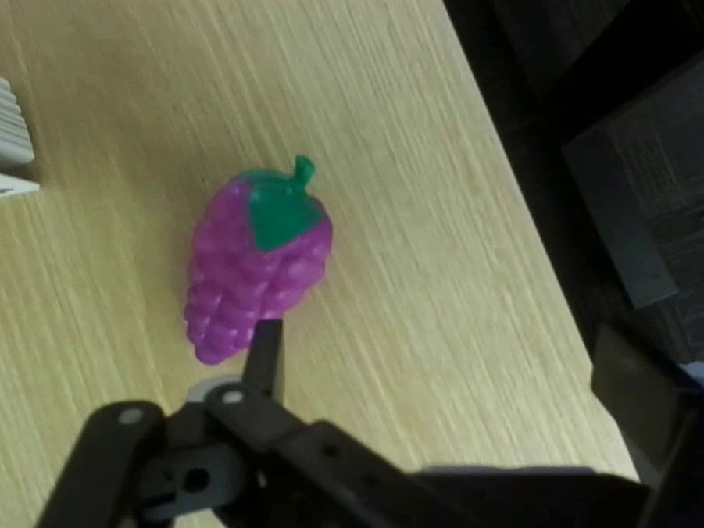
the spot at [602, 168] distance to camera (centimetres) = 95.2
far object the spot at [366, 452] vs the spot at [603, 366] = spot at [603, 366]
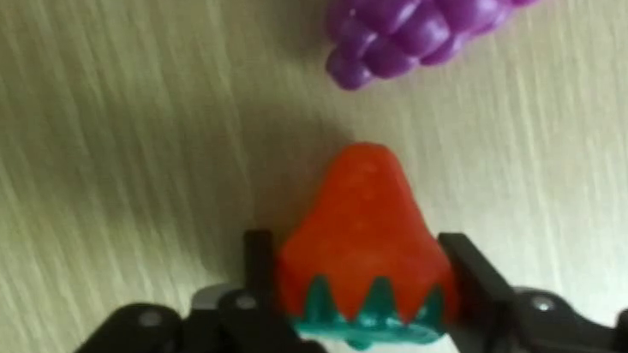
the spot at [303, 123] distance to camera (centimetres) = 16.9
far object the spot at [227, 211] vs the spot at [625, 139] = spot at [625, 139]
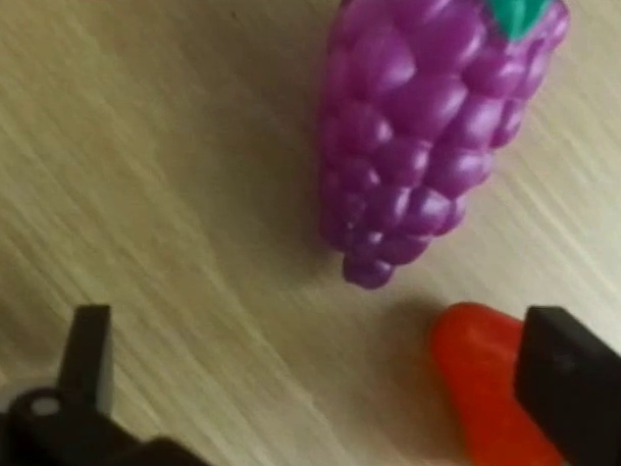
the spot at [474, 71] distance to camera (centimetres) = 16.0
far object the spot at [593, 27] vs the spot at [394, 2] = spot at [593, 27]
